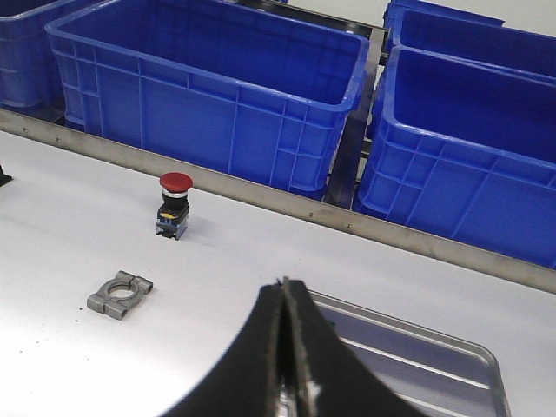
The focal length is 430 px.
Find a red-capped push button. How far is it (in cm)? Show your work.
Location: (175, 182)
Opposite edges: (160, 182), (192, 182)
Apparent size = 192 - 160 = 32 px
Actual size ≈ 3.7 cm
Depth = focal length × actual size / apparent size = 430 × 3.7 / 32 = 49.7 cm
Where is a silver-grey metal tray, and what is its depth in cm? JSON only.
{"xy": [440, 373], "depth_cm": 43.3}
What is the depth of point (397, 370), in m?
0.426
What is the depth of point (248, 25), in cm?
81.1
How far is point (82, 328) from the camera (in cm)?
39.7
